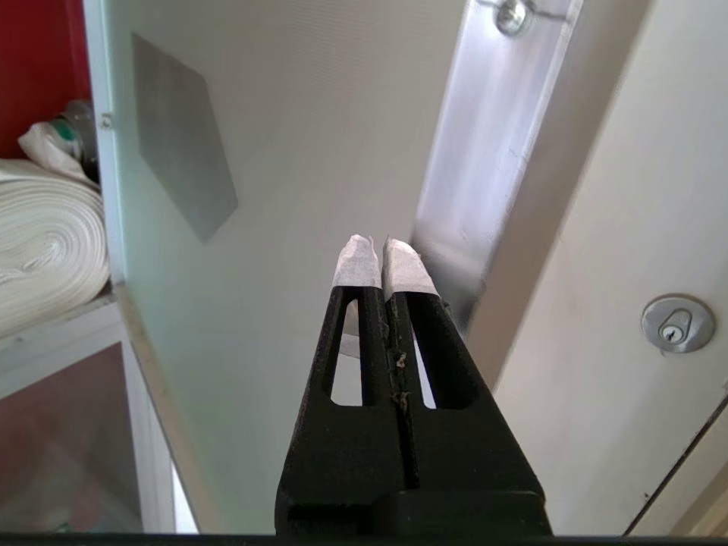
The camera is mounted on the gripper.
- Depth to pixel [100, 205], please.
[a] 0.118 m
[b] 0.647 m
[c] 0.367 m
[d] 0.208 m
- [b]
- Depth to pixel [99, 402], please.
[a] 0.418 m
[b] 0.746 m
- [b]
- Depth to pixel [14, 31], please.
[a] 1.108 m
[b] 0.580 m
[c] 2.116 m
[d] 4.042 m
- [b]
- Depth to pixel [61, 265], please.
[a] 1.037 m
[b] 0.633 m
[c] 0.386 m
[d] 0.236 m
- [b]
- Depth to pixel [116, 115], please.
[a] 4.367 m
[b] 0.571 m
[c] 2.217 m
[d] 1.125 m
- [b]
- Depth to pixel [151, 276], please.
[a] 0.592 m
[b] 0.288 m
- [a]
